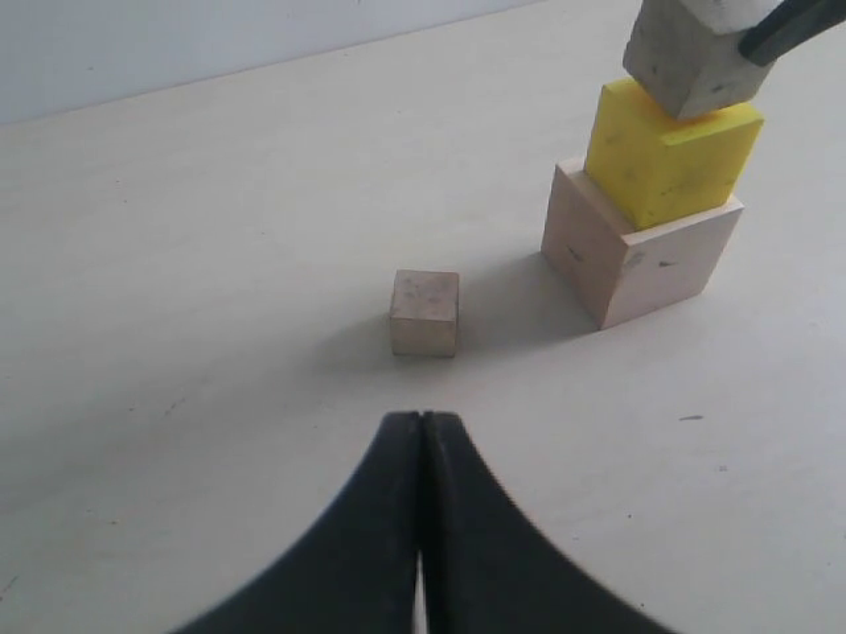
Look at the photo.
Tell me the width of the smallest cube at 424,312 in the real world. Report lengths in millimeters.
40 millimeters

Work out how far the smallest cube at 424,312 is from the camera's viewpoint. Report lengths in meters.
0.39 meters

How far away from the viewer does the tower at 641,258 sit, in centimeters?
38 centimeters

